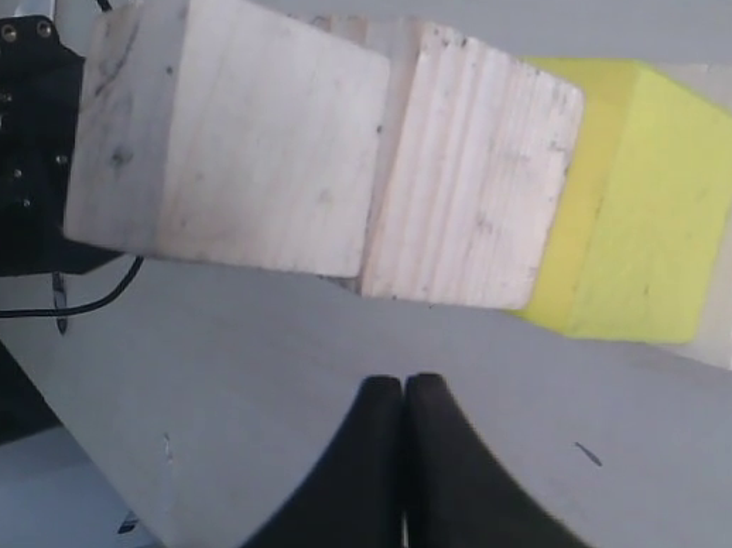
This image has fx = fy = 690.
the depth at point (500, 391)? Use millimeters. roughly 327mm
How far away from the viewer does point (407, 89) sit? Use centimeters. roughly 11.7cm
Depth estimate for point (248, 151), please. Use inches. roughly 4.1in
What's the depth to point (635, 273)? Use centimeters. roughly 16.0cm
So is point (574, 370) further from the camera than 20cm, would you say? yes
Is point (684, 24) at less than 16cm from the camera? no
